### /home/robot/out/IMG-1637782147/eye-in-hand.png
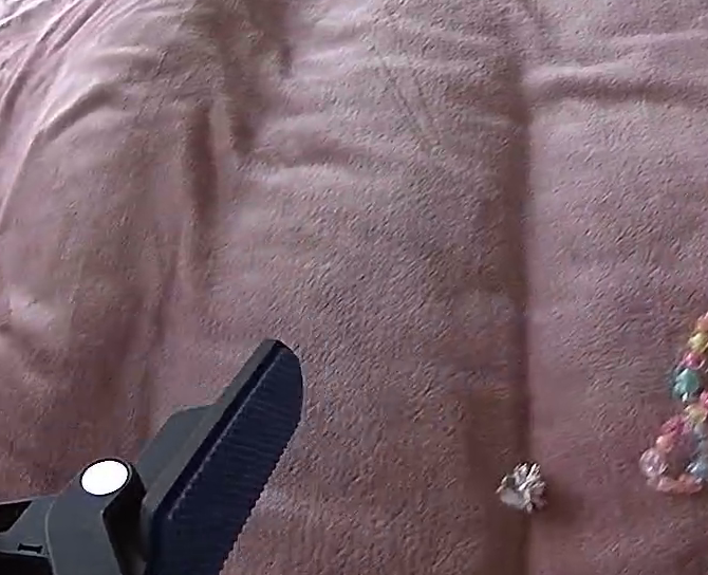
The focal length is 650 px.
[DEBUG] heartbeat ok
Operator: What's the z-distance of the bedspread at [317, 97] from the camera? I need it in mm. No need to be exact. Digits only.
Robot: 394
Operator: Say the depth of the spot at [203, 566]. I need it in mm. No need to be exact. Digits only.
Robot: 84
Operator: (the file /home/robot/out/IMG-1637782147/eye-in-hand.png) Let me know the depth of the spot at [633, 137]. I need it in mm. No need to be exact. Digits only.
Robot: 327
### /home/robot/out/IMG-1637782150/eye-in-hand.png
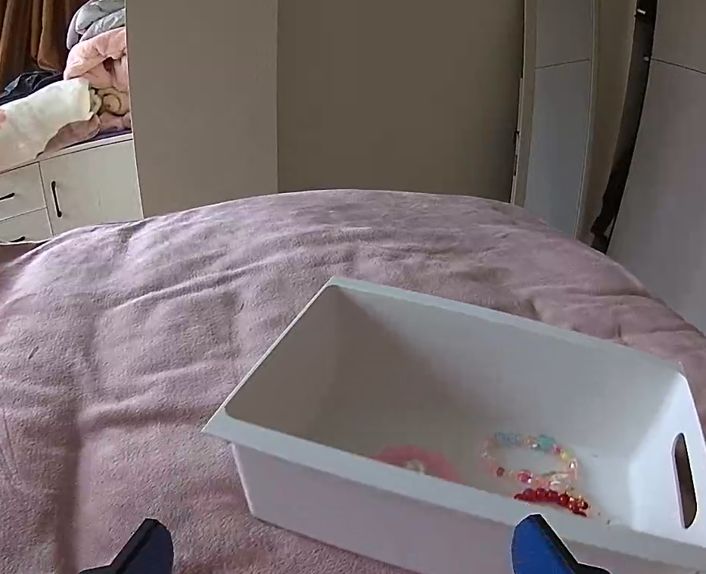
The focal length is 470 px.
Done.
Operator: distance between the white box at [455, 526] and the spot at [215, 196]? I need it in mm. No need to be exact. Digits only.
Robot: 1174
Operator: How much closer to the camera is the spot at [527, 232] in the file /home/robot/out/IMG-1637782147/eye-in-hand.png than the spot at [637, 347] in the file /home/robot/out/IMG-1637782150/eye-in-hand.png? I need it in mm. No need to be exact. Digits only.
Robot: 132
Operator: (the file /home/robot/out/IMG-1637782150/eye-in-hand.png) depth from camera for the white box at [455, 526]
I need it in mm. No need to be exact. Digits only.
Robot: 200
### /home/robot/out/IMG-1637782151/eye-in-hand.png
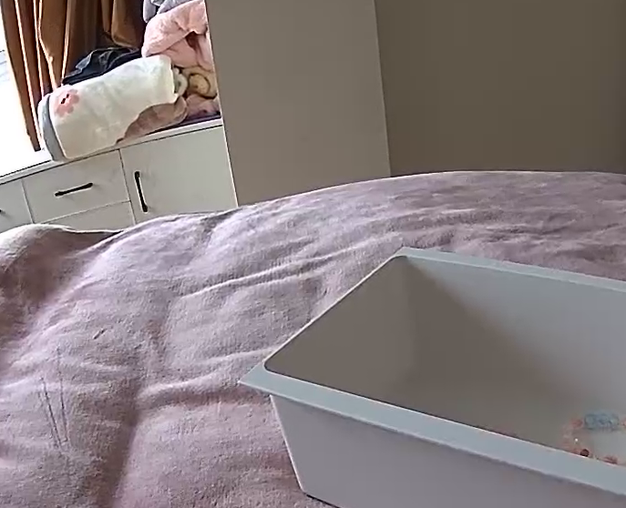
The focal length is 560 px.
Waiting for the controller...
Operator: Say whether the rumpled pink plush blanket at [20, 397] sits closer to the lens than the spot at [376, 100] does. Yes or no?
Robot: yes
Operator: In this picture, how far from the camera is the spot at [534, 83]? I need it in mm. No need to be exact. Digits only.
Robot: 1338
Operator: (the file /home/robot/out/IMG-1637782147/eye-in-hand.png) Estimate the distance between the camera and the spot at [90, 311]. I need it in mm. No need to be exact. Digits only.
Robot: 341
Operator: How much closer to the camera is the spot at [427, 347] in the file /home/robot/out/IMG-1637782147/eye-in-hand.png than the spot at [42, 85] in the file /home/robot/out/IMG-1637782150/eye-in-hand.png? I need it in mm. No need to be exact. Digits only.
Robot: 928
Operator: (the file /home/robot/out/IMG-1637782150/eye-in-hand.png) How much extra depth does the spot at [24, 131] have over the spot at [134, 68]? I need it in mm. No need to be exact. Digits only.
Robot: 174
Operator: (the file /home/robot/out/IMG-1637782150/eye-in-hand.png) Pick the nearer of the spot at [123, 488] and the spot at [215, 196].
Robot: spot at [123, 488]
